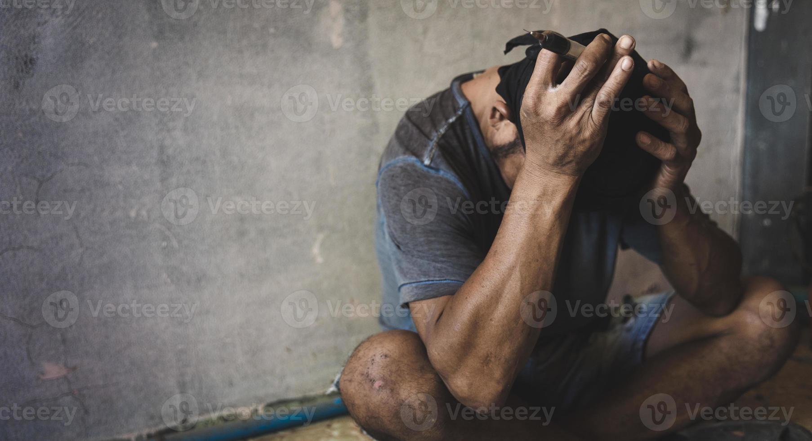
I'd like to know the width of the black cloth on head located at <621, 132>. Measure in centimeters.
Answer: About 21.7 centimeters.
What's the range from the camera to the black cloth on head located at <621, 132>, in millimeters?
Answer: Close to 768 millimeters.
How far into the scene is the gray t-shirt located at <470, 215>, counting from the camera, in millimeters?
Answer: It's 834 millimeters away.
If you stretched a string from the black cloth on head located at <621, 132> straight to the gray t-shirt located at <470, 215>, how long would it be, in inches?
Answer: Roughly 7.5 inches.
